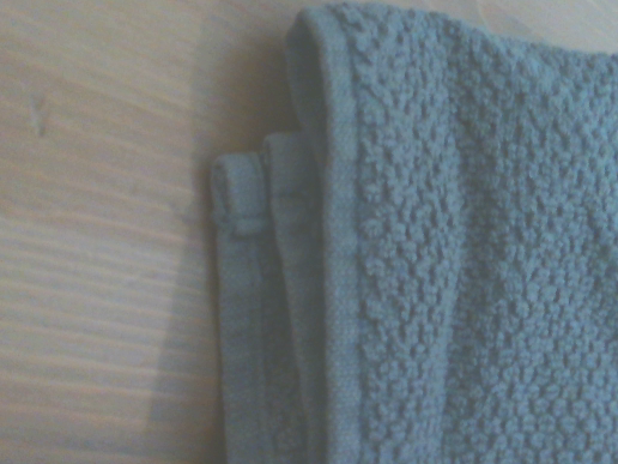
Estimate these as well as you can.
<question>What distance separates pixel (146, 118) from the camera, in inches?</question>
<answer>Its depth is about 5.4 inches.</answer>
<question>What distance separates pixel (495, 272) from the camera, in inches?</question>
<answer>Its depth is about 6.2 inches.</answer>
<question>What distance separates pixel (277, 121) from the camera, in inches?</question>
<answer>Its depth is about 6.2 inches.</answer>
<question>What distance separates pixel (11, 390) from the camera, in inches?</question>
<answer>Its depth is about 4.7 inches.</answer>
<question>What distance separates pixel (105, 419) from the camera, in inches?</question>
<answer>Its depth is about 5.0 inches.</answer>
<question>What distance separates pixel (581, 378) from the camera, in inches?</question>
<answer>Its depth is about 6.5 inches.</answer>
